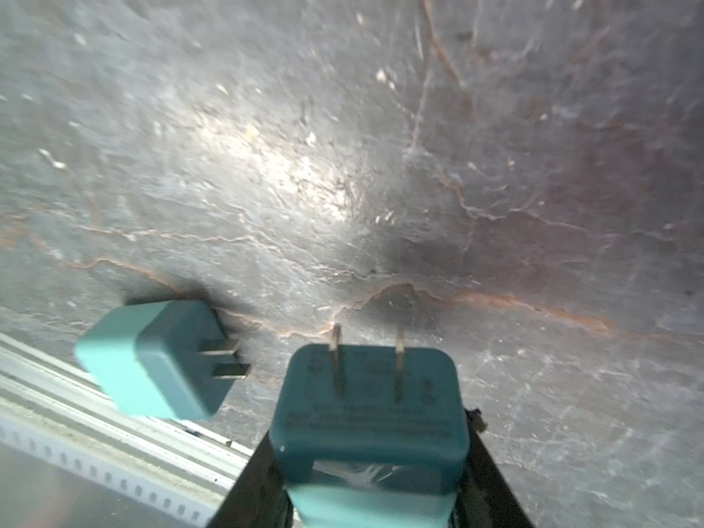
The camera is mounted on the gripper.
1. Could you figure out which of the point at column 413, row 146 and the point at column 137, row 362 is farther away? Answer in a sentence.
The point at column 137, row 362 is the more distant one.
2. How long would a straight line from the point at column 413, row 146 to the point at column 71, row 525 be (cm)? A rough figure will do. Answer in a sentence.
They're about 42 centimeters apart.
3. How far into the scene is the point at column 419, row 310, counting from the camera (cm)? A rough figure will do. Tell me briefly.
12 centimeters from the camera.
